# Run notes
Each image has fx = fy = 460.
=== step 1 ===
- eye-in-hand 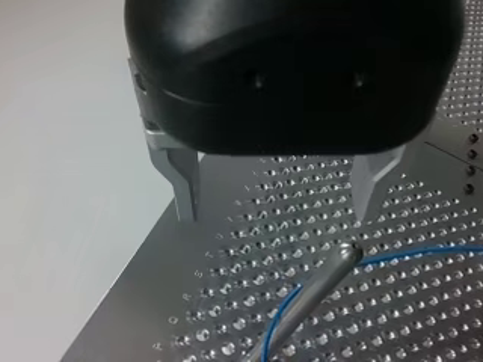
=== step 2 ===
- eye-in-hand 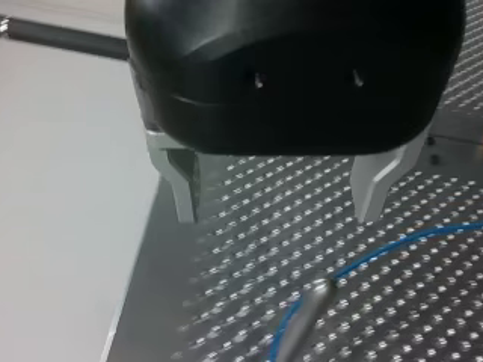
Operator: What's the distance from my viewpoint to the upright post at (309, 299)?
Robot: 20.4 cm
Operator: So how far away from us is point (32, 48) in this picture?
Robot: 58.0 cm
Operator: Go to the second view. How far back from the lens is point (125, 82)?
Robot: 56.3 cm
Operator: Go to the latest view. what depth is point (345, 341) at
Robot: 35.2 cm
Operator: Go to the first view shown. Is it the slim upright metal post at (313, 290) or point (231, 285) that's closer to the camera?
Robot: The slim upright metal post at (313, 290)
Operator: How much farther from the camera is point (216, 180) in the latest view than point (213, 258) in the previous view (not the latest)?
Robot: 8.7 cm
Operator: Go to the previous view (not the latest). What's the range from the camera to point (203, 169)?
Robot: 41.1 cm
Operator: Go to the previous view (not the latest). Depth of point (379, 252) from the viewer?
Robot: 40.4 cm
